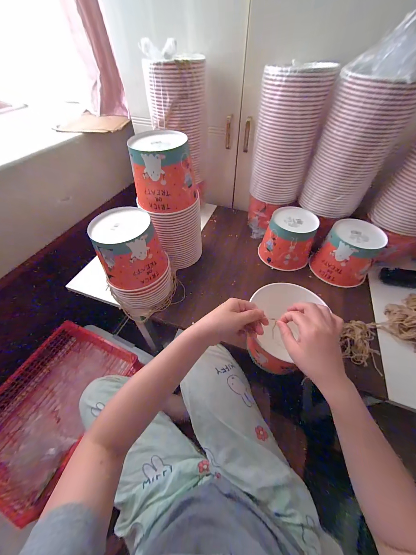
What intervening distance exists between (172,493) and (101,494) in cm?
26.2

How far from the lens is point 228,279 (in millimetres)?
645

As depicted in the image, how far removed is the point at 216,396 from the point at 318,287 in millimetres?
428

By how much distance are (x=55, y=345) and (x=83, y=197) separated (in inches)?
26.37

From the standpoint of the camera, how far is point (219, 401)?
16.36 inches

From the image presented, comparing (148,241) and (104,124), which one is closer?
(148,241)

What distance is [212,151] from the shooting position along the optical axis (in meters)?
0.781

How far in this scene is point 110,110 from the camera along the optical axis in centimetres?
101.3

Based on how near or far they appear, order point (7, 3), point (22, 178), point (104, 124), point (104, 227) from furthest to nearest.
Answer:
1. point (7, 3)
2. point (104, 124)
3. point (22, 178)
4. point (104, 227)

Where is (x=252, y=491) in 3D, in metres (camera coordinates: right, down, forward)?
(0.079, 0.380, 0.364)

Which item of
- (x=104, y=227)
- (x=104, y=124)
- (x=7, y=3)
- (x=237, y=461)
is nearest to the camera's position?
(x=237, y=461)

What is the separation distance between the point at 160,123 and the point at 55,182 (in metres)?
0.496

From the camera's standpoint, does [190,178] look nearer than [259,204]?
Yes

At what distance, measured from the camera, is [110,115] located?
3.328ft

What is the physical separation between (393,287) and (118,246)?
776 mm

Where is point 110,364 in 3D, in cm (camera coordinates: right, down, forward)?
(-43.7, 39.0, 91.4)

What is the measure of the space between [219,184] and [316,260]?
0.514 metres

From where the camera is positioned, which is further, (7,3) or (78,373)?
(7,3)

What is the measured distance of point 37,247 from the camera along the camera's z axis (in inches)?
32.35

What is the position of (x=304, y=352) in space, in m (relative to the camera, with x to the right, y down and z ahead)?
(0.136, 0.106, 0.290)

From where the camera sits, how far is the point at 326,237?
605 mm

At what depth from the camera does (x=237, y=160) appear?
2.631 ft

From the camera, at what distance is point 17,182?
0.676 meters
